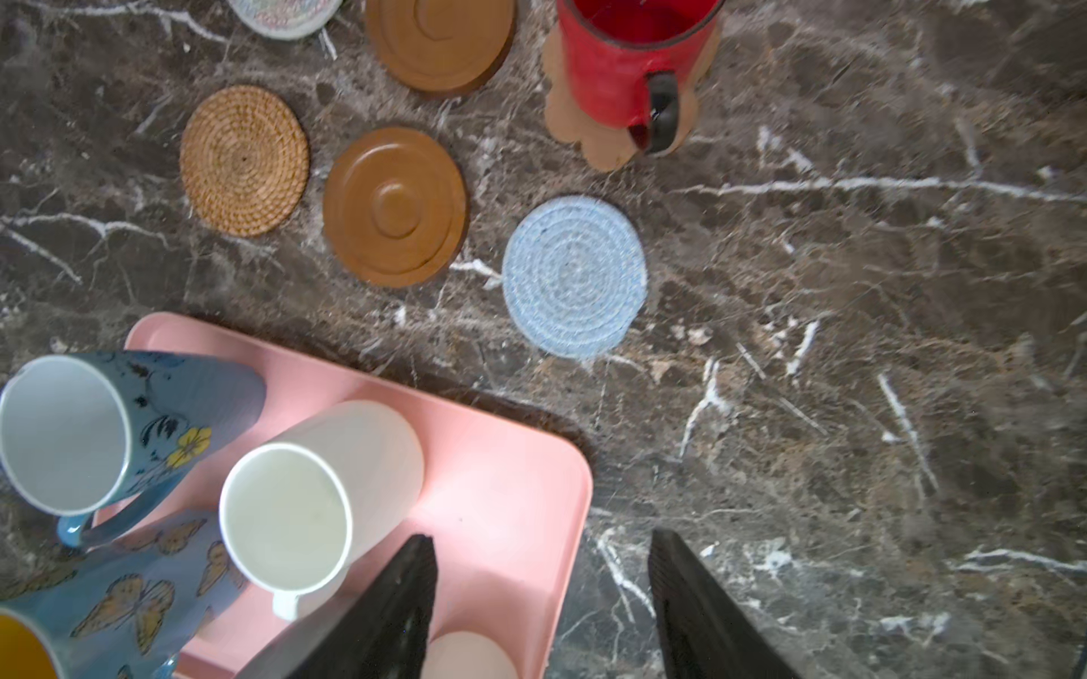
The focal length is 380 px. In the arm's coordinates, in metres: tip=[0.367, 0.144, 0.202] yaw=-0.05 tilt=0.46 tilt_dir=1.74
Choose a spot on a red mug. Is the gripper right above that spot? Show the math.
Red mug: at (628, 90)
Where the gripper would land: (566, 405)
Offset right in the picture ≈ 0.038 m
Offset up in the picture ≈ 0.178 m
Picture right, in the arm's axes = (cos(yaw), sin(yaw)) = (cos(-0.05), sin(-0.05)) = (0.999, -0.050)
Picture up, in the arm's axes = (-sin(yaw), cos(yaw)) = (0.050, 0.999)
Move = offset right × picture right + offset up × picture up = 0.038 × (0.999, -0.050) + 0.178 × (0.050, 0.999) = (0.047, 0.176) m
Target = tip + move = (0.367, 0.144) + (0.047, 0.176) = (0.414, 0.320) m
Distance to move = √(0.047² + 0.176²) = 0.182 m
Lined up (within 0.02 m)? 0.182 ≥ 0.02, so no
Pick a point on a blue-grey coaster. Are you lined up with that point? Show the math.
Blue-grey coaster: at (575, 260)
Where the gripper would land: (566, 405)
Offset right in the picture ≈ 0.007 m
Offset up in the picture ≈ 0.099 m
Picture right, in the arm's axes = (cos(yaw), sin(yaw)) = (cos(-0.05), sin(-0.05)) = (0.999, -0.050)
Picture up, in the arm's axes = (-sin(yaw), cos(yaw)) = (0.050, 0.999)
Move = offset right × picture right + offset up × picture up = 0.007 × (0.999, -0.050) + 0.099 × (0.050, 0.999) = (0.012, 0.099) m
Target = tip + move = (0.367, 0.144) + (0.012, 0.099) = (0.379, 0.243) m
Distance to move = √(0.012² + 0.099²) = 0.100 m
Lined up (within 0.02 m)? 0.100 ≥ 0.02, so no
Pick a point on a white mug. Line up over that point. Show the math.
White mug: at (277, 505)
Where the gripper would land: (566, 405)
Offset right in the picture ≈ -0.178 m
Offset up in the picture ≈ -0.049 m
Picture right, in the arm's axes = (cos(yaw), sin(yaw)) = (cos(-0.05), sin(-0.05)) = (0.999, -0.050)
Picture up, in the arm's axes = (-sin(yaw), cos(yaw)) = (0.050, 0.999)
Move = offset right × picture right + offset up × picture up = -0.178 × (0.999, -0.050) + (-0.049) × (0.050, 0.999) = (-0.180, -0.040) m
Target = tip + move = (0.367, 0.144) + (-0.180, -0.040) = (0.187, 0.104) m
Distance to move = √((-0.180)² + (-0.040)²) = 0.184 m
Lined up before moving (within 0.02 m)? 0.184 ≥ 0.02, so no
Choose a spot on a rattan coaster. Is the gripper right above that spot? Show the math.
Rattan coaster: at (243, 140)
Where the gripper would land: (566, 405)
Offset right in the picture ≈ -0.248 m
Offset up in the picture ≈ 0.192 m
Picture right, in the arm's axes = (cos(yaw), sin(yaw)) = (cos(-0.05), sin(-0.05)) = (0.999, -0.050)
Picture up, in the arm's axes = (-sin(yaw), cos(yaw)) = (0.050, 0.999)
Move = offset right × picture right + offset up × picture up = -0.248 × (0.999, -0.050) + 0.192 × (0.050, 0.999) = (-0.238, 0.204) m
Target = tip + move = (0.367, 0.144) + (-0.238, 0.204) = (0.129, 0.348) m
Distance to move = √((-0.238)² + 0.204²) = 0.313 m
Lined up (within 0.02 m)? 0.313 ≥ 0.02, so no
